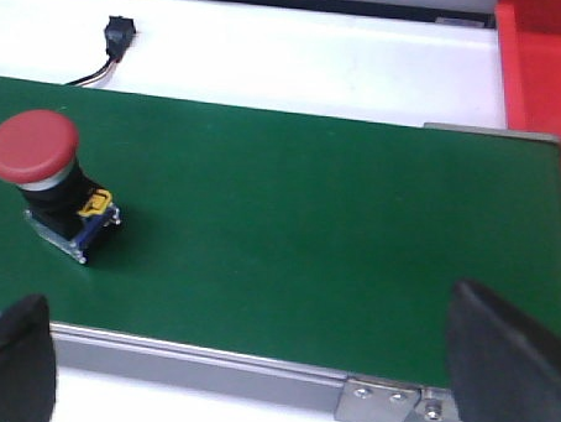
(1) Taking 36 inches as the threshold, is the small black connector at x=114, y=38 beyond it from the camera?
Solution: No
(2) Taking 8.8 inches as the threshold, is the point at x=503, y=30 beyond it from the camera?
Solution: Yes
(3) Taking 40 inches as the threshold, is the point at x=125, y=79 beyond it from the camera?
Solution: No
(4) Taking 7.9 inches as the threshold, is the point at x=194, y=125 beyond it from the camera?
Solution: Yes
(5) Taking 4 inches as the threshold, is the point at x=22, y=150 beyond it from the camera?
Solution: Yes
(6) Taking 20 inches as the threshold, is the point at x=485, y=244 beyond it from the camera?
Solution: No
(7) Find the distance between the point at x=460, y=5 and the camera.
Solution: 19.6 inches
